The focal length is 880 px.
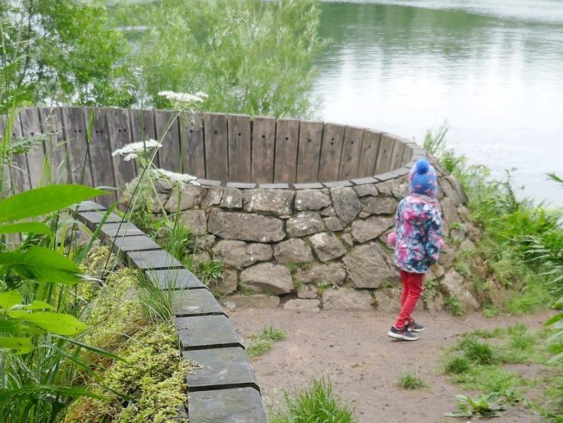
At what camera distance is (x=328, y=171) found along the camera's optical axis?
783 cm

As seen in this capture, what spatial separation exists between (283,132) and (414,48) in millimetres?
9838

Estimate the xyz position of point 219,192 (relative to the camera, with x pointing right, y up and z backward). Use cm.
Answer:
(-45, 14, -647)

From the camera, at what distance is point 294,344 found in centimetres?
554

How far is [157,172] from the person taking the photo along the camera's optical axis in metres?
2.65

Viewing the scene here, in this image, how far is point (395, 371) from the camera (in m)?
5.18

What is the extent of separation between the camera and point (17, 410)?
1403 millimetres

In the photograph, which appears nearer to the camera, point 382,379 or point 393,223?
point 382,379

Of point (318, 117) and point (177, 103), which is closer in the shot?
point (177, 103)

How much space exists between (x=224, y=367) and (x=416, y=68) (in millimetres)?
14471

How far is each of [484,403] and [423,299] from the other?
2024 mm

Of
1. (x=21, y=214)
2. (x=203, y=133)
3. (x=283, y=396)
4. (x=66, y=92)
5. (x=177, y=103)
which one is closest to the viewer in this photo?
(x=21, y=214)

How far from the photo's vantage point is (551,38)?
17747mm

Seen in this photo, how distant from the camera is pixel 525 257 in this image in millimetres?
4136

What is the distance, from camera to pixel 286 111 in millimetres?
10000

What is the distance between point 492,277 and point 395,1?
47.6 feet

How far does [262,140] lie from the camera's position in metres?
7.75

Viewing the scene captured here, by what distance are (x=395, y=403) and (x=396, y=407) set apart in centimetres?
7

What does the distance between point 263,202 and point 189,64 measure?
3949mm

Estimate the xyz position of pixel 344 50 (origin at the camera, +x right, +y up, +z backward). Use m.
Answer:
(1.16, 2.97, -16.49)

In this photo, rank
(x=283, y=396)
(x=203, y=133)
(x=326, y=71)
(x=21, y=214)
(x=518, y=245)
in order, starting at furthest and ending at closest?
(x=326, y=71) > (x=203, y=133) > (x=518, y=245) > (x=283, y=396) > (x=21, y=214)

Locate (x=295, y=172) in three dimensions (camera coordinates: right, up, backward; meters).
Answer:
(0.13, 0.34, -7.85)

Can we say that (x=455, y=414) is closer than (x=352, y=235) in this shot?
Yes
